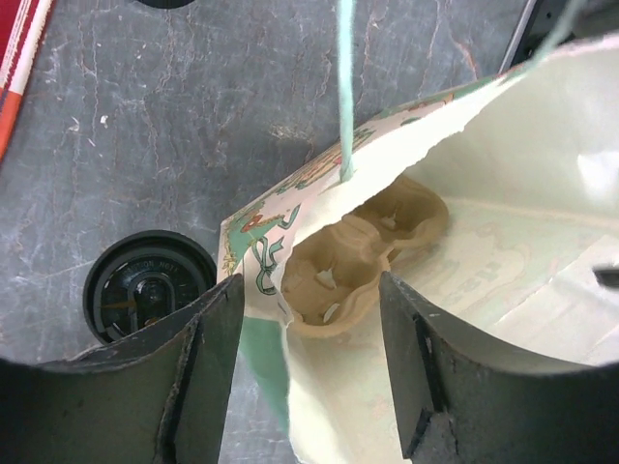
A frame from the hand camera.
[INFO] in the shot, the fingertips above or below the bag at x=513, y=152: Below
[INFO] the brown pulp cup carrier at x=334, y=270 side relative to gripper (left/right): Right
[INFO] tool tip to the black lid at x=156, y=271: 14.3 centimeters
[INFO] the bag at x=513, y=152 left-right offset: 14.1 centimeters to the right
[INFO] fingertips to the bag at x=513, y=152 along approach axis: 13.1 centimeters
